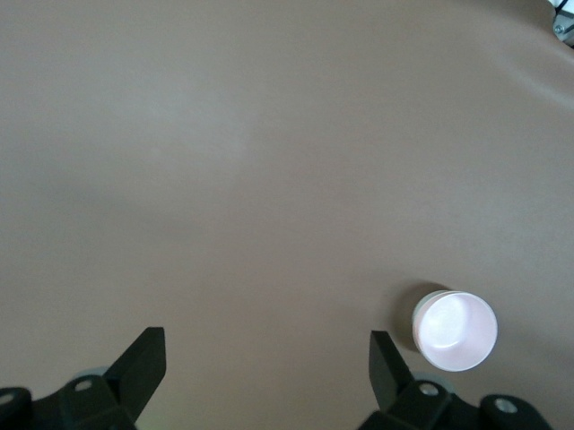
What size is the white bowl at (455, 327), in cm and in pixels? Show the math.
Actual size ≈ 13.0 cm
Opposite edges: (413, 331), (497, 331)
Size in pixels = 497 - 413 = 84 px
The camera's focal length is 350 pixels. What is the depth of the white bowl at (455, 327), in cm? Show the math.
Distance = focal length * actual size / size in pixels = 350 * 13.0 / 84 = 54.2 cm
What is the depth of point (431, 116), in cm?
55.0
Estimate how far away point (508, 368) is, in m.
0.563
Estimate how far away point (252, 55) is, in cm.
55.9
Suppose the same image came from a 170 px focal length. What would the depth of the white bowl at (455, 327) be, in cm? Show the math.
Distance = focal length * actual size / size in pixels = 170 * 13.0 / 84 = 26.3 cm
